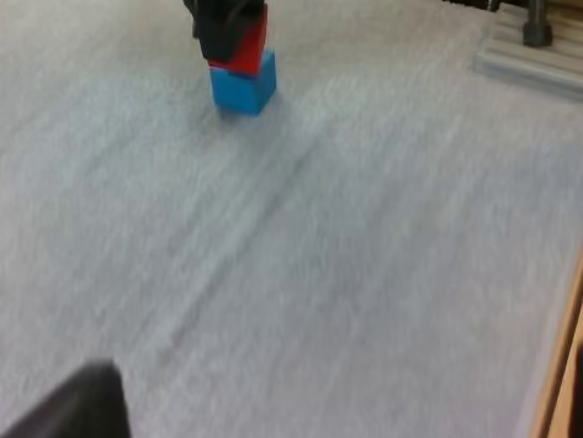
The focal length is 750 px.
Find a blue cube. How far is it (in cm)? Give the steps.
Pixel: (242, 94)
Edge pixels: (211, 82), (275, 82)
Size in the image = 275 - 211 = 64 px
Real size: about 5.1 cm
Depth = focal length * real size / size in the image = 750 * 5.1 / 64 = 59.8 cm
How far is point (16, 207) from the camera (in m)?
0.553
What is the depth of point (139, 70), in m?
0.640
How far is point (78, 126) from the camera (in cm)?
60.3
